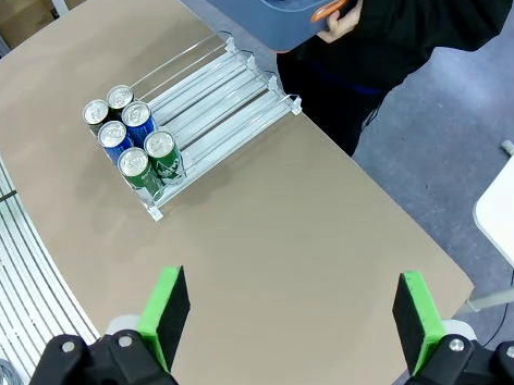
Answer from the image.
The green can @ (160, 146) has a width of 5.2cm.
